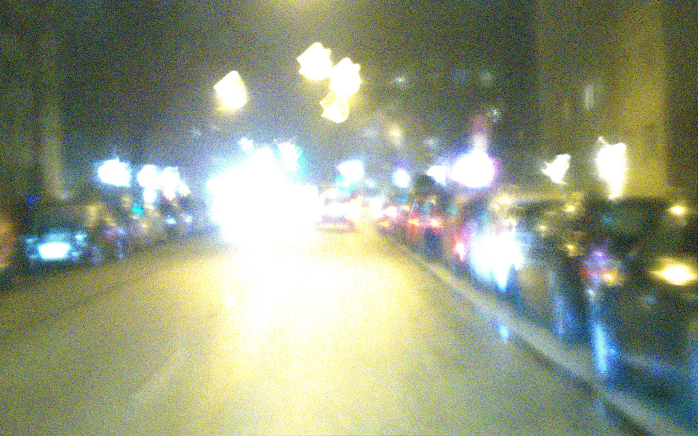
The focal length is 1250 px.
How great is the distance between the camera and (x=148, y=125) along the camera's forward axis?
65.7m

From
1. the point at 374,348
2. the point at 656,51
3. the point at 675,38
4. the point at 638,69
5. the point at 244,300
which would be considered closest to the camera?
the point at 374,348

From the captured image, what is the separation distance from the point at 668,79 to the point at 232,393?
106 feet

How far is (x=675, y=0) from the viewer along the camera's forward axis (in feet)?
125

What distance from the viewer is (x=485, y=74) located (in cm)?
3877

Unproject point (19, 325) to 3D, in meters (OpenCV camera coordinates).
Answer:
(-3.76, 1.27, 14.34)

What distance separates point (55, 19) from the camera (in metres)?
41.2

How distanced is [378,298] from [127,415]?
31.0 feet

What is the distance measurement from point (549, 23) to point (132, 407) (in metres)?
68.4

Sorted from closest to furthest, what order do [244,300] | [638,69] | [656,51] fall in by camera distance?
1. [244,300]
2. [656,51]
3. [638,69]

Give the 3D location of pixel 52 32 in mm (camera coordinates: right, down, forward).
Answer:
(-9722, -5953, 41155)

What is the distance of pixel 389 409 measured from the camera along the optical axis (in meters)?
8.75

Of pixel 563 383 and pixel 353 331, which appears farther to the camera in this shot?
pixel 353 331

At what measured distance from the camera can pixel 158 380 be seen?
9.97 m

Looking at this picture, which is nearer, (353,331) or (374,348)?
(374,348)

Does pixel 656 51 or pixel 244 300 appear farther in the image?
pixel 656 51

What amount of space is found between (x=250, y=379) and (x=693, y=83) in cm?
3048

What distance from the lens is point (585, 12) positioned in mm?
57873

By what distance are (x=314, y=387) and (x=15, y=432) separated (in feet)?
8.23

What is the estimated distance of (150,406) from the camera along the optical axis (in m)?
8.81

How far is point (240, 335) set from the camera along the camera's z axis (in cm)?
1312

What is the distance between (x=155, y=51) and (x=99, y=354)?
4342 cm

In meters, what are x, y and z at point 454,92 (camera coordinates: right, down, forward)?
(3.35, -3.77, 38.82)
